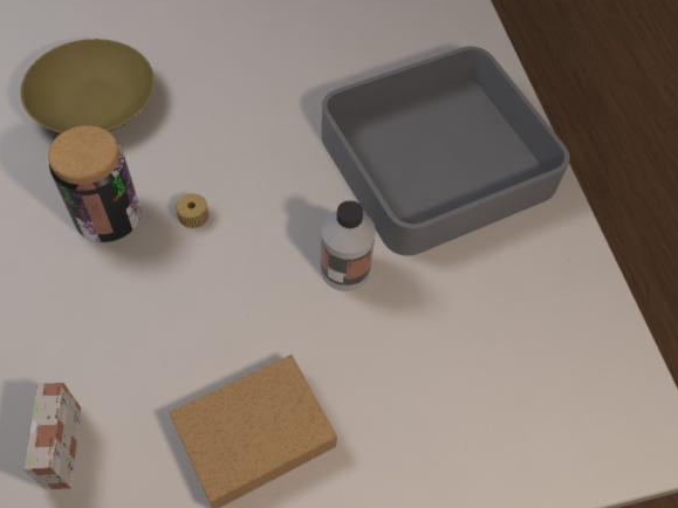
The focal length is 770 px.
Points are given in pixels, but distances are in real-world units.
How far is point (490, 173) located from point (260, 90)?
35.6cm

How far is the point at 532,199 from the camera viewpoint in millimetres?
1027

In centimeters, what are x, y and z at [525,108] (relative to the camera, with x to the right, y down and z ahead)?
(25.9, -20.2, 106.4)

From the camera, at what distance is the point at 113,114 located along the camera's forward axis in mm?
1098

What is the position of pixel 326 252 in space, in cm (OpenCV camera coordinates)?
(-1.5, -0.2, 91.2)

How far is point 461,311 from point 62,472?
488 mm

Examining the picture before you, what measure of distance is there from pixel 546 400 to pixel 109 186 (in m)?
0.57

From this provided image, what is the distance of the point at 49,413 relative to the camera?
793 mm

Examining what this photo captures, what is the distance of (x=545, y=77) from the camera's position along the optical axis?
7.826ft

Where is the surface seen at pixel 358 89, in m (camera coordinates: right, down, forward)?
(0.028, -0.228, 1.070)

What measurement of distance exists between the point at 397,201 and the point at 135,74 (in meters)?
0.42

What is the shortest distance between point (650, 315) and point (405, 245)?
1.23 meters

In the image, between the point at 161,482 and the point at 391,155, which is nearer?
the point at 161,482

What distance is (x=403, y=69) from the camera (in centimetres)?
108.3

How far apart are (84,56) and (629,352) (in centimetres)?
85.2

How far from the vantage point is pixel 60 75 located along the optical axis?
111.9cm

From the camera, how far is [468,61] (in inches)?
44.45

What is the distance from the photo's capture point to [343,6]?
48.81 inches

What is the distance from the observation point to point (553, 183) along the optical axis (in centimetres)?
101.6
